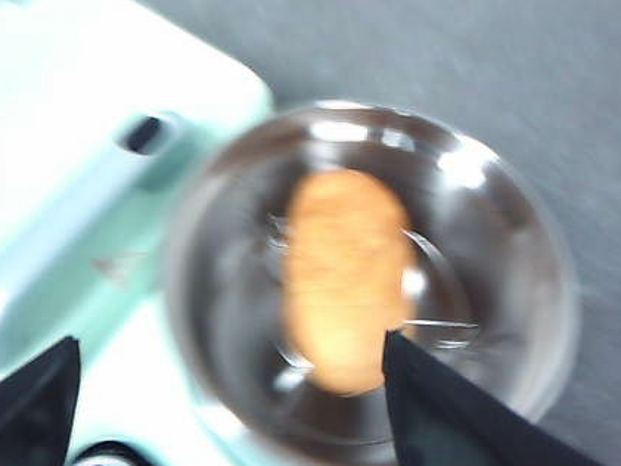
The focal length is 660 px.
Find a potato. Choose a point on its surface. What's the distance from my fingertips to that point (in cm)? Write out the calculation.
Where the fingertips would meet: at (235, 356), depth: about 12.3 cm
Potato: at (347, 258), depth: about 25.9 cm
Forward = object depth - fingertip depth = 25.9 - 12.3 = 13.6 cm
Right of the fingertips: about 4.5 cm
Down from the fingertips: about -0.5 cm
Distance = sqrt(forward^2 + right^2 + down^2) = sqrt(13.6^2 + 4.5^2 + (-0.5)^2) = 14.3 cm
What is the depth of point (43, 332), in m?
0.294
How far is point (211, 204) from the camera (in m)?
0.283
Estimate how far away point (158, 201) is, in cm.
32.6
